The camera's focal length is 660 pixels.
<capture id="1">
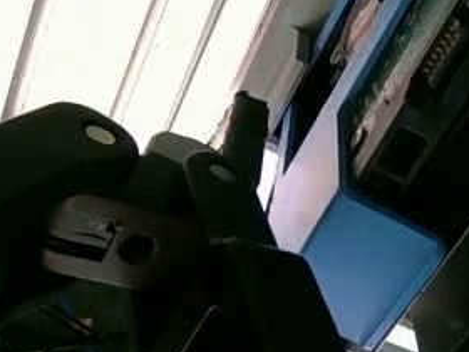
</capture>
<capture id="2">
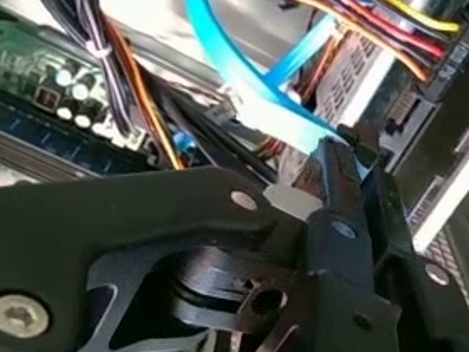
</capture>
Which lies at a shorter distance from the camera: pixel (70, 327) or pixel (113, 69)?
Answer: pixel (70, 327)
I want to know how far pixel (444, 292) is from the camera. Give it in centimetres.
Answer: 11.6
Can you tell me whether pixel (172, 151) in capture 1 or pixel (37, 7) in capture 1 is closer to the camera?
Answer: pixel (172, 151) in capture 1
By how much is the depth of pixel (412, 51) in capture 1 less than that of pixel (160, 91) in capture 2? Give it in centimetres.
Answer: 17.1
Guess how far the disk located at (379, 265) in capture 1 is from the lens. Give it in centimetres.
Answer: 11.4
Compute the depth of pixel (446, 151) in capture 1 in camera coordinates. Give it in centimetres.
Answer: 10.8
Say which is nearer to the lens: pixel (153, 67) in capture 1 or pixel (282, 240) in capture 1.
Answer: pixel (282, 240) in capture 1
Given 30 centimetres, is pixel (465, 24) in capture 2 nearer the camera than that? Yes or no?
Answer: yes
